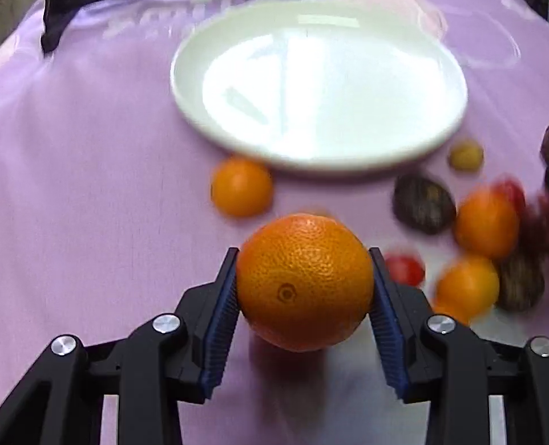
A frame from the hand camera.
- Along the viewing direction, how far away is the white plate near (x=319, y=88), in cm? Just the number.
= 28.6
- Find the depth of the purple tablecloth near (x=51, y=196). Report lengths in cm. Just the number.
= 23.5
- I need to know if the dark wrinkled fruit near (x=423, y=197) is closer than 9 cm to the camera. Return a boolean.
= False
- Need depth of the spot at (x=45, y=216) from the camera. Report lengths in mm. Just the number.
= 226
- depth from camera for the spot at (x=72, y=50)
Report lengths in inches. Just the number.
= 13.6
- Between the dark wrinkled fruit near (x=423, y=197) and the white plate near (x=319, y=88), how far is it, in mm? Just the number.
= 140
